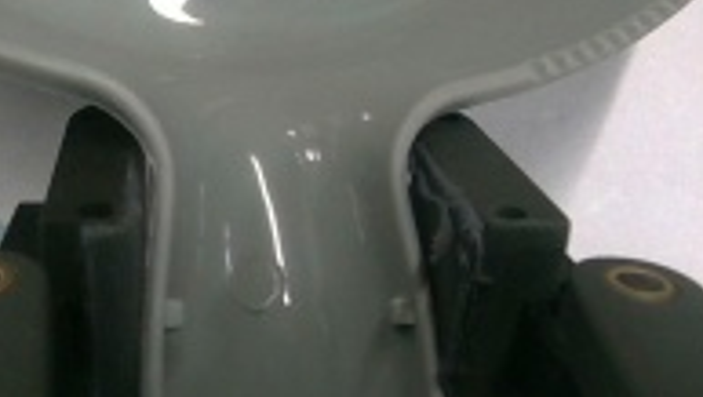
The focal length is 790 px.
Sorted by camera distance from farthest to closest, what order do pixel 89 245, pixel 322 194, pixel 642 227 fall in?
pixel 642 227
pixel 322 194
pixel 89 245

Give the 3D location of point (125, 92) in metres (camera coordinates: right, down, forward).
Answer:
(-0.025, -0.012, 0.085)

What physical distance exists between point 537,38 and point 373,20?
26 millimetres

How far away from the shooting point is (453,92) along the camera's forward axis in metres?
0.098

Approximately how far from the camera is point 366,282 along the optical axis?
0.090 m

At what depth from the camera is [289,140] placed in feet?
0.327

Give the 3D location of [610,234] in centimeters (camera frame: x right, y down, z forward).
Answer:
(4.3, 0.6, 14.4)

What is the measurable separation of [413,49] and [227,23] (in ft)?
0.089

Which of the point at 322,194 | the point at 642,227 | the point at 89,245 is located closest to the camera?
the point at 89,245

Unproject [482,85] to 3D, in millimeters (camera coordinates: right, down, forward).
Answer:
(15, -13, 99)

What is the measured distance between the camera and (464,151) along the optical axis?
9.1 cm

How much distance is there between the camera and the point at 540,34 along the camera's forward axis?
108 mm

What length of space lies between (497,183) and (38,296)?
0.153ft

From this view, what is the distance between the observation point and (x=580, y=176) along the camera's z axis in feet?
0.476

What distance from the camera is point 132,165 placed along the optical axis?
8.3 cm

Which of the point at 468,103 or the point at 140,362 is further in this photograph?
the point at 468,103

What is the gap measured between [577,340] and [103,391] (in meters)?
0.045

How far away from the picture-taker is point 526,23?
112 mm

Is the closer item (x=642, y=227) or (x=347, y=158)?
(x=347, y=158)

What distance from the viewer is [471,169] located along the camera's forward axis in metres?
0.087

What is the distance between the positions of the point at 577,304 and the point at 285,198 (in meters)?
0.036

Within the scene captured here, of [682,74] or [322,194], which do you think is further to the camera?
[682,74]
